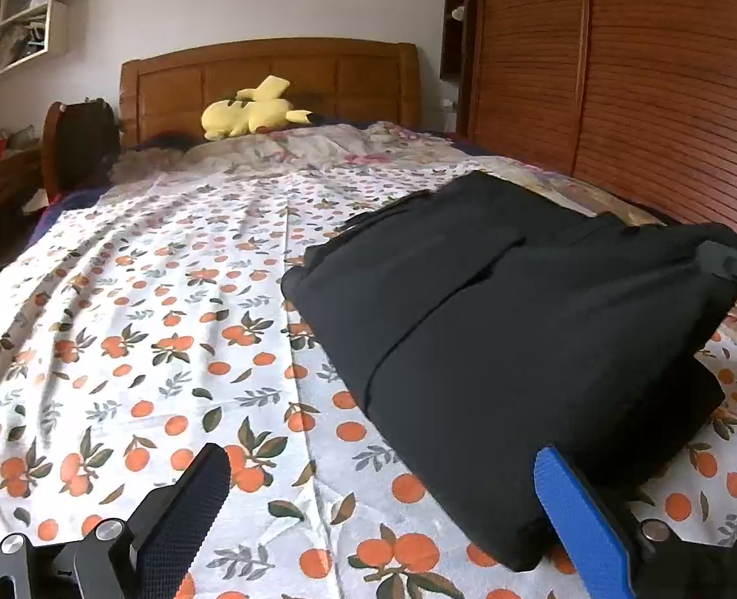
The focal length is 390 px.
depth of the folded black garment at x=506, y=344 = 189 millimetres.
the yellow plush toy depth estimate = 1514 millimetres.
